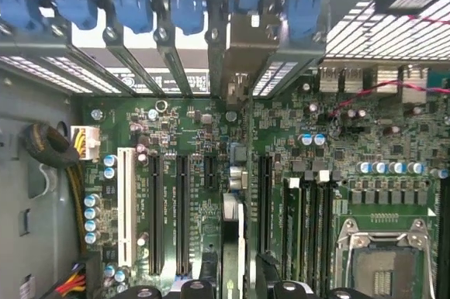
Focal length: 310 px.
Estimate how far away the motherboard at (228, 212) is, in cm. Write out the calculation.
True size: about 27.1 cm
Endpoints: (87, 227), (439, 190)
Apparent size = sqrt((439 - 87)^2 + (227 - 190)^2) = 354 px
Distance from the camera = focal length * true size / apparent size = 310 * 27.1 / 354 = 23.7 cm
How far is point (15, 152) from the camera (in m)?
0.162
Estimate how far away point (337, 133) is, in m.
0.233
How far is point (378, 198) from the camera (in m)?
0.231
